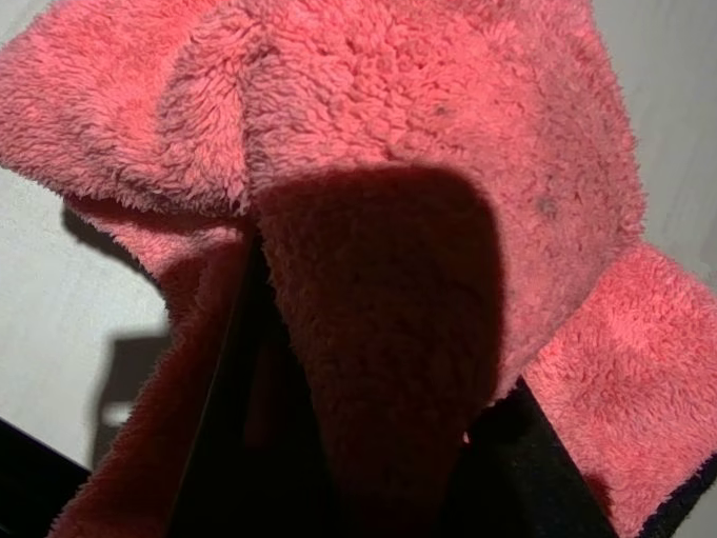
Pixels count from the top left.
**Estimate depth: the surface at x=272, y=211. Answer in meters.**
0.083

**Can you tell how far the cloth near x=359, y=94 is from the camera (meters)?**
0.080

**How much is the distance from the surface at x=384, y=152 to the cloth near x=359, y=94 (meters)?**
0.008

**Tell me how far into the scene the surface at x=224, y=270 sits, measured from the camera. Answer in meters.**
0.116

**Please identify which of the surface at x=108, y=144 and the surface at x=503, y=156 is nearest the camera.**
surface at x=503, y=156

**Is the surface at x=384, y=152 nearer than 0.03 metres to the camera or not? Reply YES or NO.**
NO.

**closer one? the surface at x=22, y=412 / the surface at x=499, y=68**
surface at x=499, y=68

